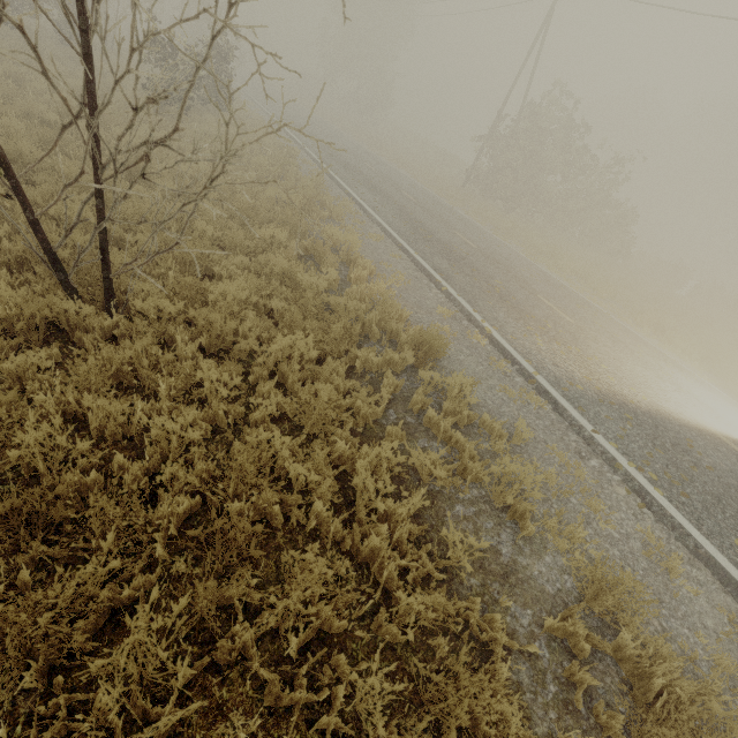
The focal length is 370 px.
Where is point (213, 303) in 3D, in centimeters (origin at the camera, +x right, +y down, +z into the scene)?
(-234, -98, 557)

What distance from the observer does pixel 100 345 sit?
4.52 meters

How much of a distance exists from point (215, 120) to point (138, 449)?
16731mm

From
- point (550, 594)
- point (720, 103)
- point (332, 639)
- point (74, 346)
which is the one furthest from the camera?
point (720, 103)

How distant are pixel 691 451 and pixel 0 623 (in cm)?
930

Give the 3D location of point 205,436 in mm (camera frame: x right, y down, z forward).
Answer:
(-1845, 763, 4172)

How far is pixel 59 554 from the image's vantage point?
2879mm

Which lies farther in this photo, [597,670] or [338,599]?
[597,670]

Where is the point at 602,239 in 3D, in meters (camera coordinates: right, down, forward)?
(14.99, -8.33, 23.69)

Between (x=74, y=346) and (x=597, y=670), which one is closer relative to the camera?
(x=597, y=670)

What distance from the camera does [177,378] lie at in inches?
174

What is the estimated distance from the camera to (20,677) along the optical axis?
7.76ft

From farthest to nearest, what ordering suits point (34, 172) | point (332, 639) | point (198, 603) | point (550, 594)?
1. point (34, 172)
2. point (550, 594)
3. point (332, 639)
4. point (198, 603)

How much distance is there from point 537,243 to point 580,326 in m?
12.1

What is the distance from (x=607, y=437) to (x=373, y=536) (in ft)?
16.0

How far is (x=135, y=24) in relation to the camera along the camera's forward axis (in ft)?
10.7

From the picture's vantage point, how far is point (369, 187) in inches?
647

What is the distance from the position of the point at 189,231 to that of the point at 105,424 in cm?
523

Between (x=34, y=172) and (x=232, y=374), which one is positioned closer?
(x=232, y=374)

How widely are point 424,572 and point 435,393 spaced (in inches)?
115

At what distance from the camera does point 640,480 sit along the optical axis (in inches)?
226

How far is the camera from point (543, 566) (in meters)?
4.10
